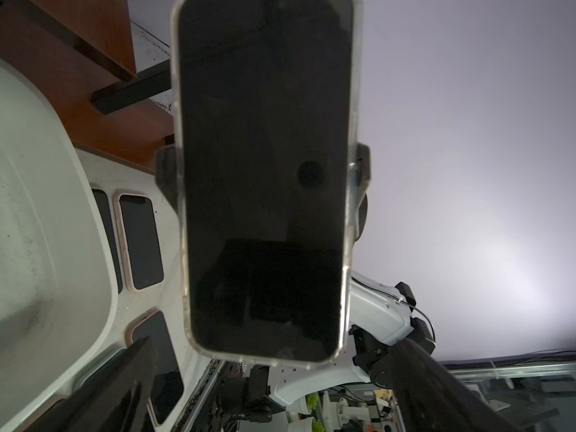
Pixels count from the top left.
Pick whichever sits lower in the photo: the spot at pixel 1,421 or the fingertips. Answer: the spot at pixel 1,421
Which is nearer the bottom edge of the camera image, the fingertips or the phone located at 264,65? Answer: the fingertips
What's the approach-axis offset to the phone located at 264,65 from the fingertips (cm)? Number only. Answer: 4.4
